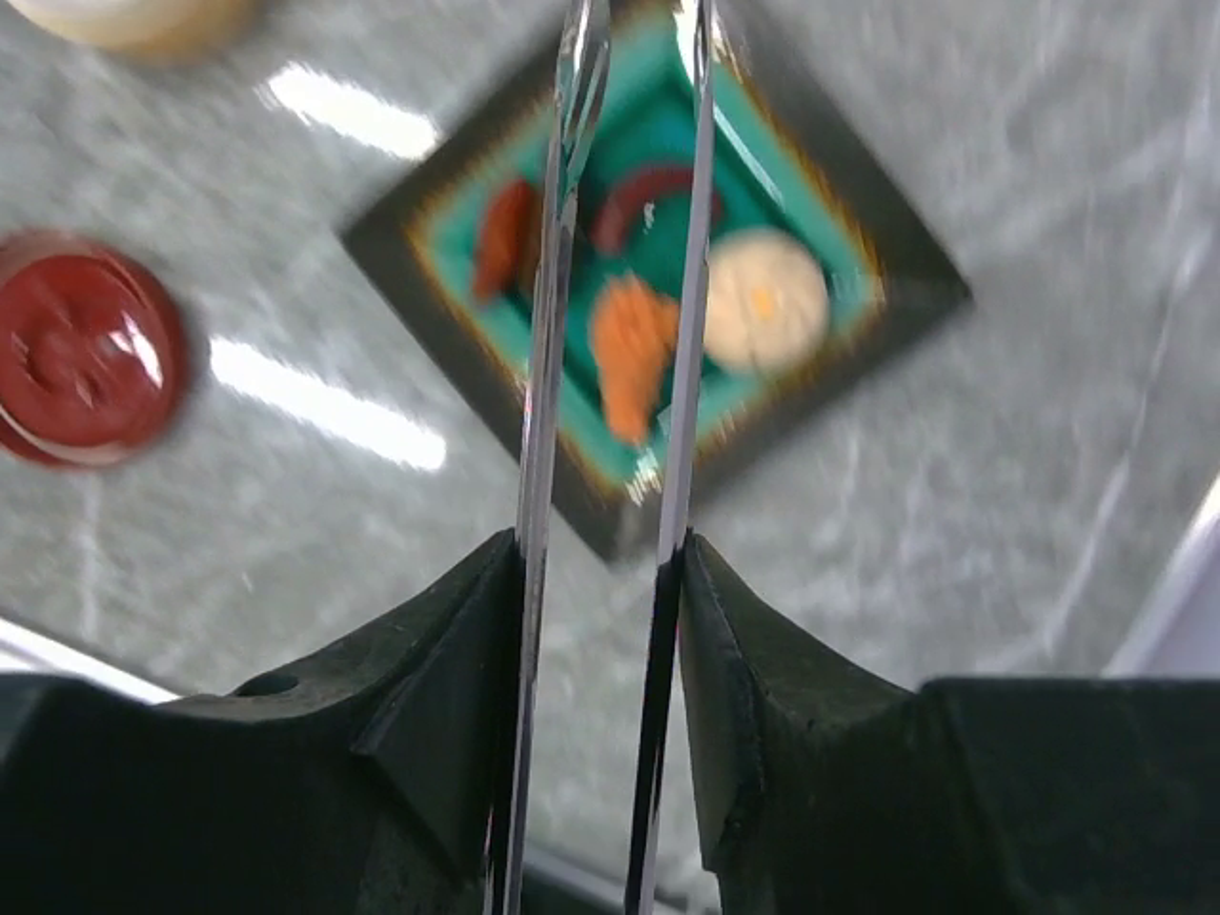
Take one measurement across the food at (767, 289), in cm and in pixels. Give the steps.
True span: about 6.0 cm
Endpoints: (767, 229), (767, 370)
Apparent span = 370 - 229 = 141 px
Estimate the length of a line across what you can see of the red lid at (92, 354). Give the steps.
True span: about 11.2 cm
Endpoints: (92, 243), (92, 466)
Apparent span = 466 - 243 = 223 px
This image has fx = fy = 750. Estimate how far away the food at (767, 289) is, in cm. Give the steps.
Distance = focal length * true span / apparent span = 750 * 6.0 / 141 = 31.9 cm
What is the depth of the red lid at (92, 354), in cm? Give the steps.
Distance = focal length * true span / apparent span = 750 * 11.2 / 223 = 37.7 cm
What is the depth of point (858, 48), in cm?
33.4
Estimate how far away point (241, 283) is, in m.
0.371
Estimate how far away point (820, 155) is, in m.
0.323
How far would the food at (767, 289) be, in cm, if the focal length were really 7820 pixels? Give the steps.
Distance = focal length * true span / apparent span = 7820 * 6.0 / 141 = 332.8 cm
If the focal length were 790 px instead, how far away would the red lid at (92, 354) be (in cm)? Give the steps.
Distance = focal length * true span / apparent span = 790 * 11.2 / 223 = 39.7 cm
